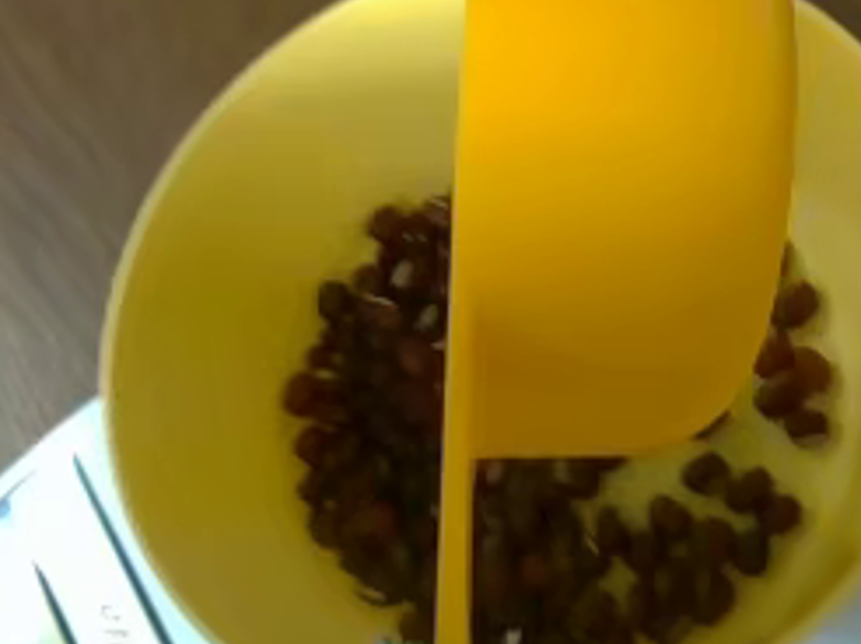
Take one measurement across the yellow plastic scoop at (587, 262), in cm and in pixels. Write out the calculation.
True size: about 3.1 cm
Edge pixels: (456, 253), (773, 276)
Size in pixels = sqrt((773 - 456)^2 + (276 - 253)^2) = 318 px
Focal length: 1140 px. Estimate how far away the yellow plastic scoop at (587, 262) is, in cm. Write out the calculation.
Depth = focal length * true size / size in pixels = 1140 * 3.1 / 318 = 11.1 cm
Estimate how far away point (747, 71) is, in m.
0.110
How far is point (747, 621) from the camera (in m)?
0.159
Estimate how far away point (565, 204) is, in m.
0.106
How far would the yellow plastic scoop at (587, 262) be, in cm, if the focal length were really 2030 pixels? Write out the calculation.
Depth = focal length * true size / size in pixels = 2030 * 3.1 / 318 = 19.8 cm
